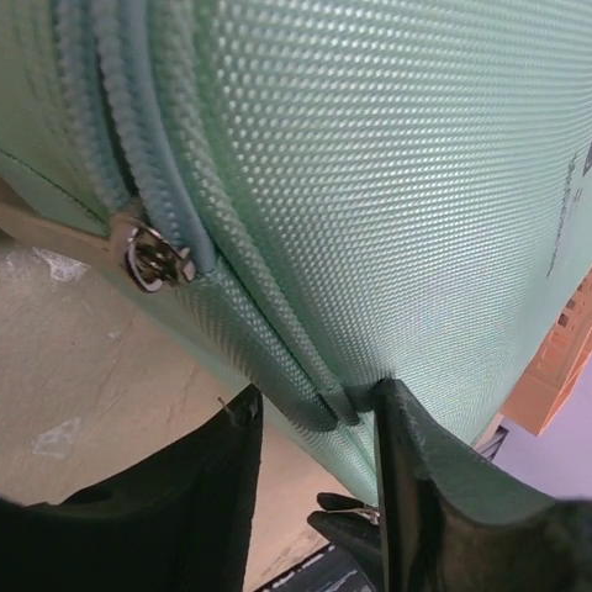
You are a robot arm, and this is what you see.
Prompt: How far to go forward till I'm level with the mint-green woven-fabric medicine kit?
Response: 0.7cm

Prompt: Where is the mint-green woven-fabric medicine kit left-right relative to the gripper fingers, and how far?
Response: right: 1.3cm

